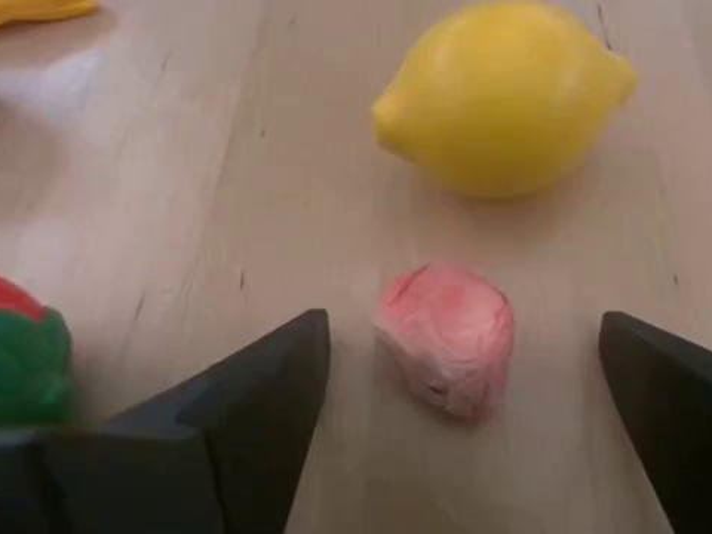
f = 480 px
Q1. What's the left-right separation from the fingertips to the fruit at (8,341)? Round it.
A1. Probably 3 inches left.

Q2. Which way and how far, horizontally and vertically, to line the fingers up with the yellow lemon at (505,91)? Round it.
A2. Move 0 inches right and 2 inches up.

